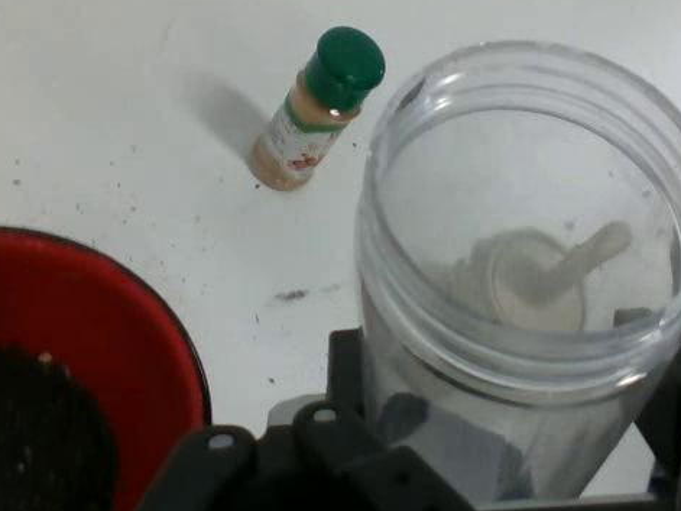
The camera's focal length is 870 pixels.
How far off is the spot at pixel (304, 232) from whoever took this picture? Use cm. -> 48.8
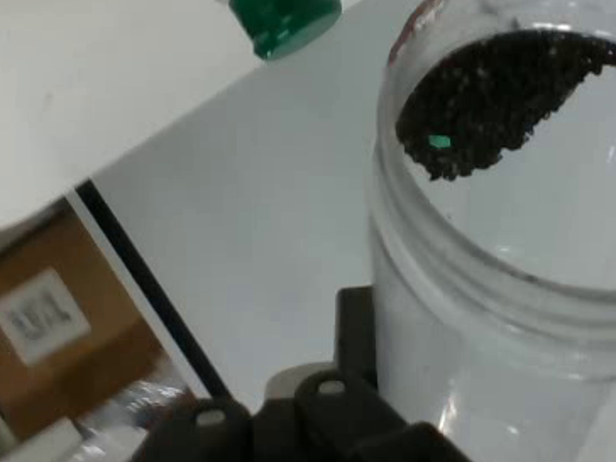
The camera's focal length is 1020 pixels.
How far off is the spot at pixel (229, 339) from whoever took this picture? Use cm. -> 115.6
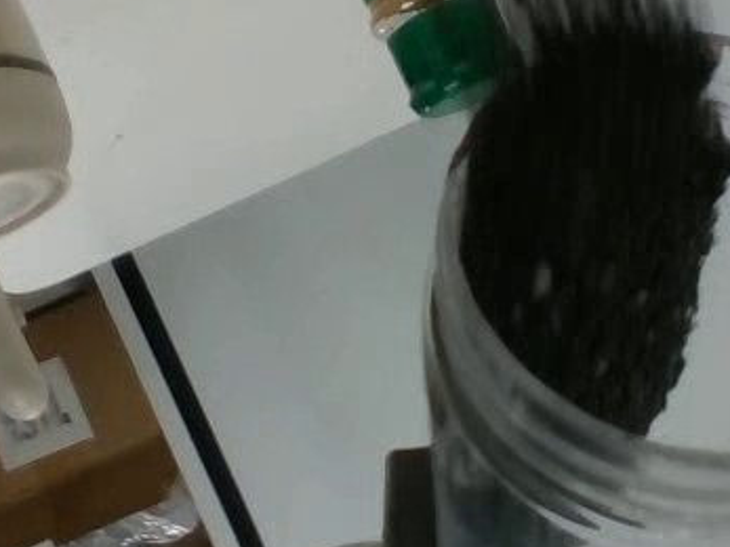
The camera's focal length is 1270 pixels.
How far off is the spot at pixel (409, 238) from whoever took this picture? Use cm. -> 109.8
